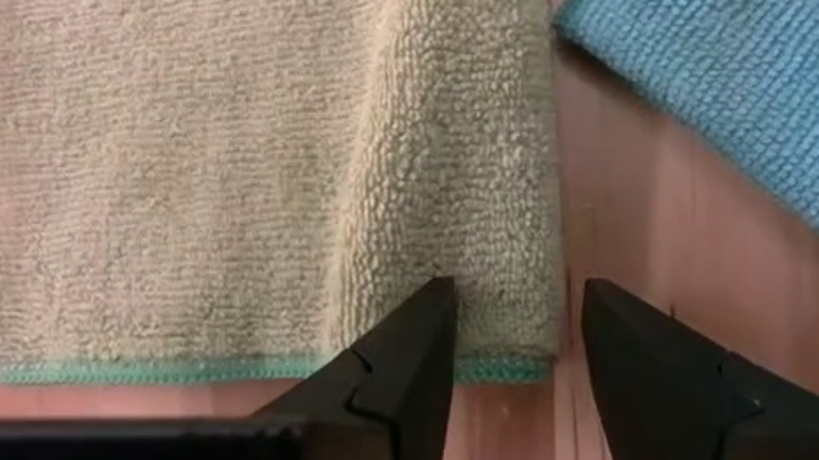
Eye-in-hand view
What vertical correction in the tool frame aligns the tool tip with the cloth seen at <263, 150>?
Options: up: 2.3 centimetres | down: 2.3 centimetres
up: 2.3 centimetres
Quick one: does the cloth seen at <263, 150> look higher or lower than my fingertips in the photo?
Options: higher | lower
higher
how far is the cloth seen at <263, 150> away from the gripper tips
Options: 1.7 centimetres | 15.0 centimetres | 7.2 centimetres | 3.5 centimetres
7.2 centimetres
